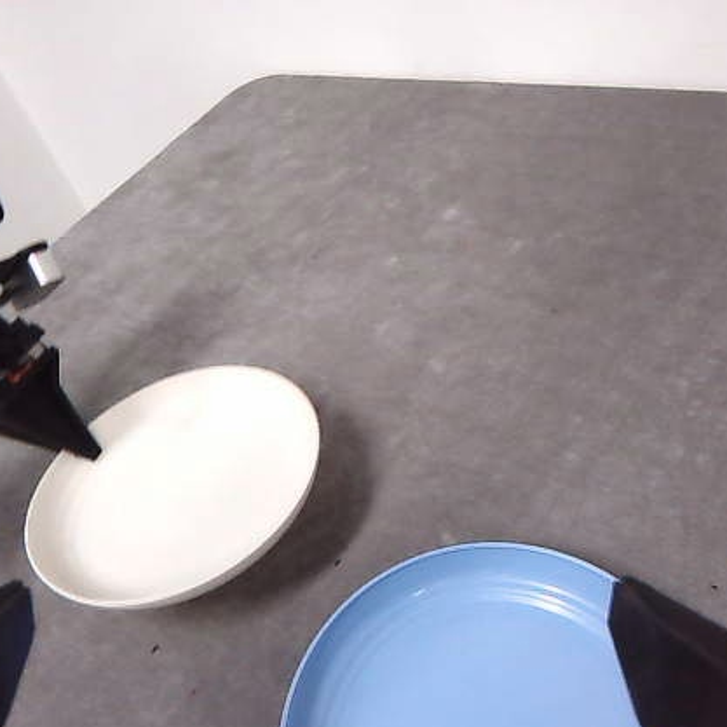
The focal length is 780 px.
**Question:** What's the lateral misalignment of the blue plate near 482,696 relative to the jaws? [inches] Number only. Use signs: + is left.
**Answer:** -3.1

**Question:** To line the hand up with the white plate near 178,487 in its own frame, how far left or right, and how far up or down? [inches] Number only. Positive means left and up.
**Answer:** (3.8, -6.5)

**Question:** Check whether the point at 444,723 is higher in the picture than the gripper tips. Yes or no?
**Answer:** no

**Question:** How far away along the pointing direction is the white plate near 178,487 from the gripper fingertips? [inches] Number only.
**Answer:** 14.7

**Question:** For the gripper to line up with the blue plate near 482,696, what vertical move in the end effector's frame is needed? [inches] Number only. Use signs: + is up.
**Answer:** -7.8

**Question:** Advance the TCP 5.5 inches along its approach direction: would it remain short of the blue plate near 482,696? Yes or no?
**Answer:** yes

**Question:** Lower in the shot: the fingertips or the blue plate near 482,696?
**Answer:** the blue plate near 482,696

